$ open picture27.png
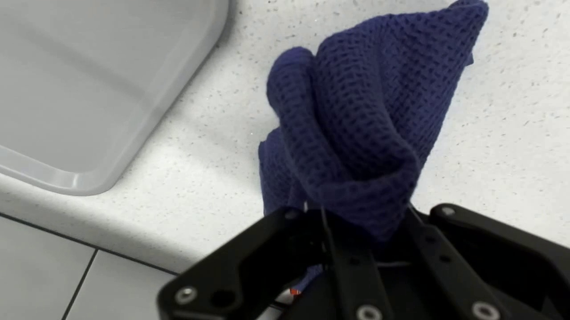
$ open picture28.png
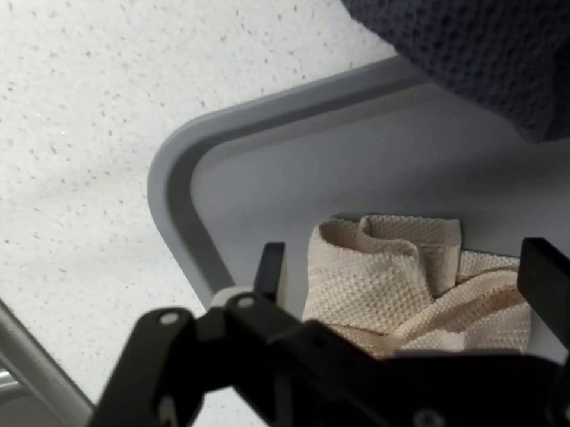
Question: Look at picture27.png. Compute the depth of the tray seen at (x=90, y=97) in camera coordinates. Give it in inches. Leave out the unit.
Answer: 10.5

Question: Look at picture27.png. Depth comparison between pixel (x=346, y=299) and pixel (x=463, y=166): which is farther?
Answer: pixel (x=463, y=166)

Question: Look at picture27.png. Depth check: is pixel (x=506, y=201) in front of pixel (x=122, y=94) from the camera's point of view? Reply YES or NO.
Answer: NO

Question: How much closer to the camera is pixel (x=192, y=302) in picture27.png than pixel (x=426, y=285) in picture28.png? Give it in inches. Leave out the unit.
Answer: 6.8

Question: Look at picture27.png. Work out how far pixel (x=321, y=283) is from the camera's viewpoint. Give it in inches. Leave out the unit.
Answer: 3.5

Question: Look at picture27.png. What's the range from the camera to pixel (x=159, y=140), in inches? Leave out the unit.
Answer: 12.1

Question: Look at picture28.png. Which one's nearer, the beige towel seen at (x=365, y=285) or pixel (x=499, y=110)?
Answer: pixel (x=499, y=110)

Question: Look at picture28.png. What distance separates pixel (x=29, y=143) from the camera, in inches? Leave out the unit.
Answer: 10.3

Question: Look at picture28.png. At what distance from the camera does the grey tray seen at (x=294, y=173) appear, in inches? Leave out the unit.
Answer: 9.8

